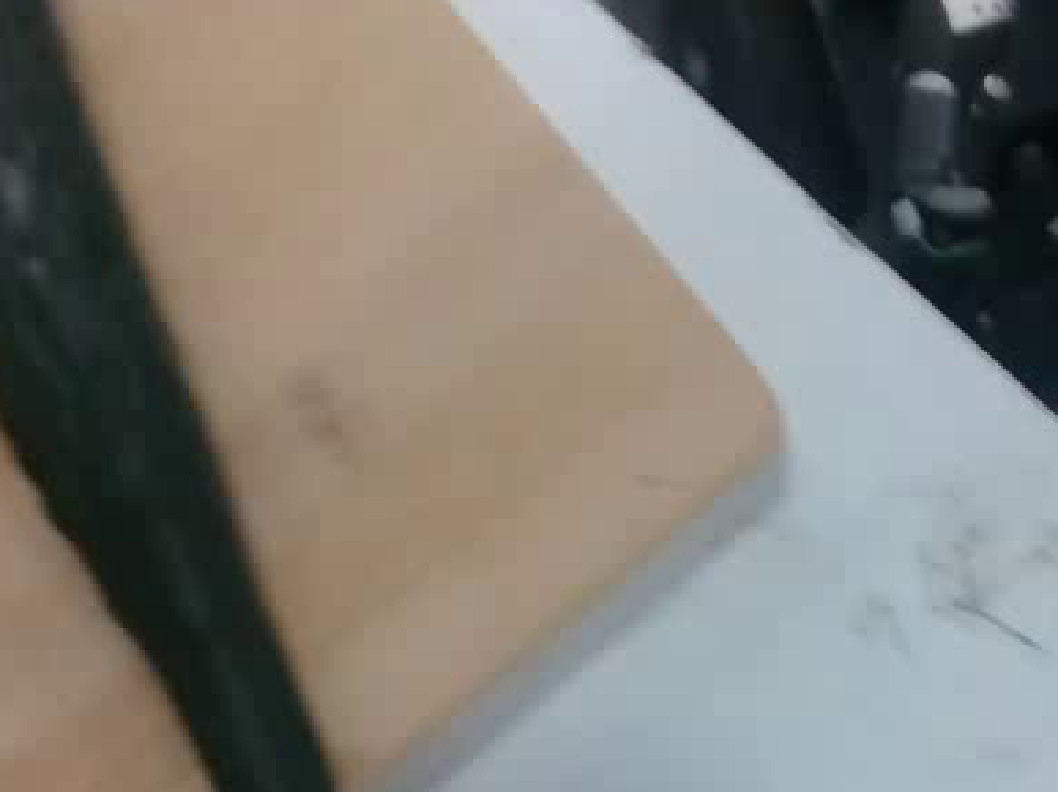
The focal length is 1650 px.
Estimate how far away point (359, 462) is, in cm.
32.0
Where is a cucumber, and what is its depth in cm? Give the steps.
Position in the image: (91, 411)
Edges: (30, 486), (202, 423)
Size in pixels = sqrt((202 - 30)**2 + (486 - 423)**2) = 183 px
True size ~ 3.3 cm
Distance from the camera = focal length * true size / size in pixels = 1650 * 3.3 / 183 = 29.8 cm
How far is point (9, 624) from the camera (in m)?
0.327
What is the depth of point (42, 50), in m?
0.305
